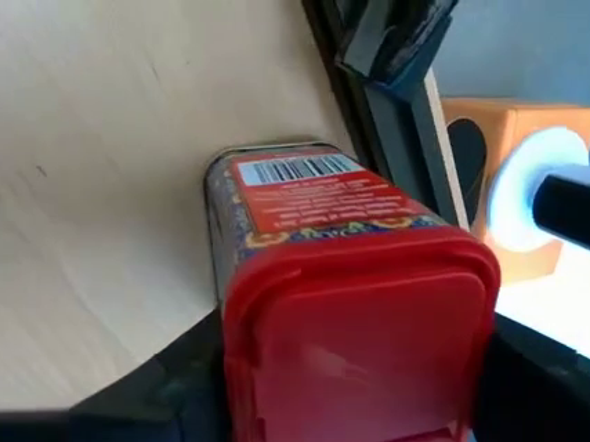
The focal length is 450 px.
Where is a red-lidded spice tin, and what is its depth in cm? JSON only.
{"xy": [336, 318], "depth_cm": 7.2}
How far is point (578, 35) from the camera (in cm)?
128.7
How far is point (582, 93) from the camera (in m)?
1.383
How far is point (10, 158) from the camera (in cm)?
11.6
